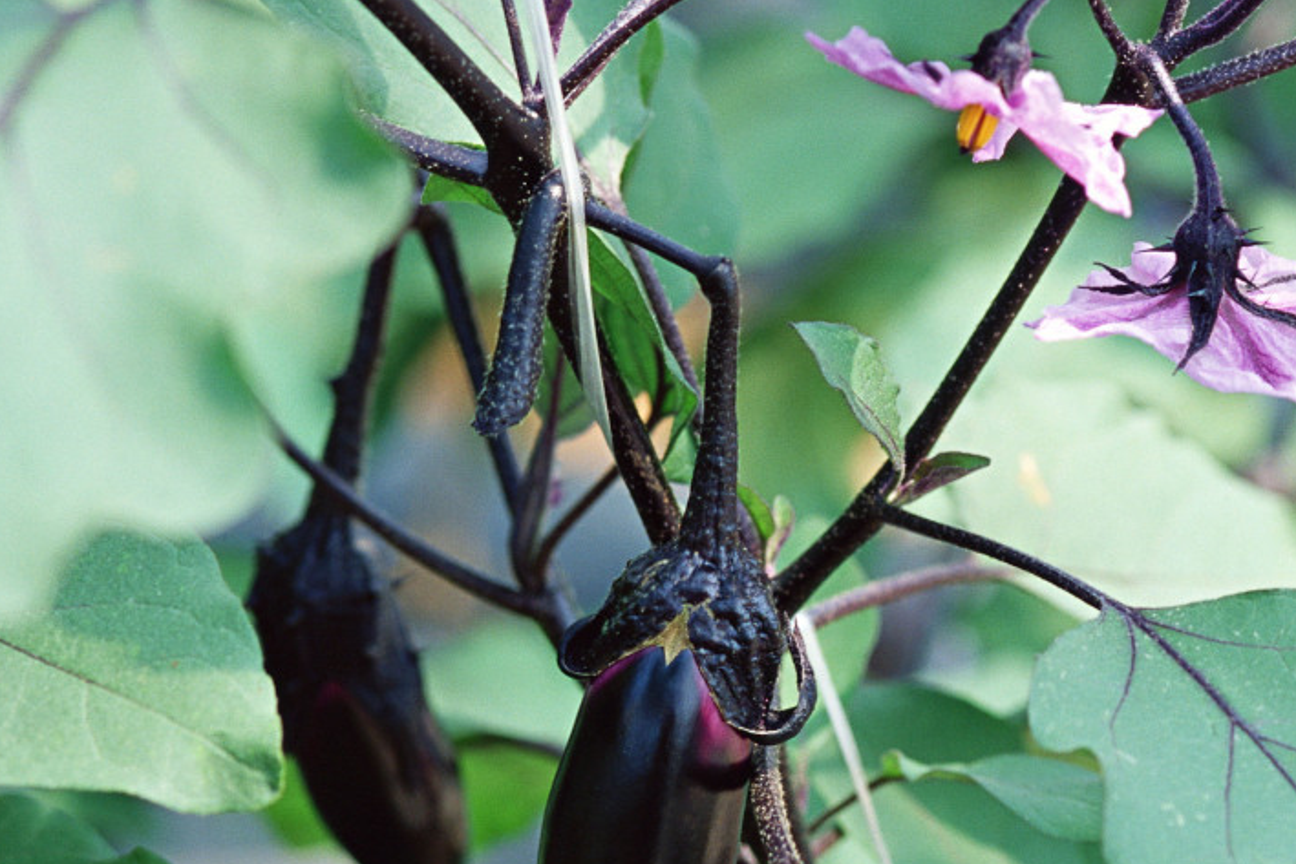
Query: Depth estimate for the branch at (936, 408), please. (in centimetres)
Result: ~36.6 centimetres
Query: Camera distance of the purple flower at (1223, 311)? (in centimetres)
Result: ~35.4 centimetres
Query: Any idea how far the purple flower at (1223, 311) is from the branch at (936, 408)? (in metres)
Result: ~0.045 metres
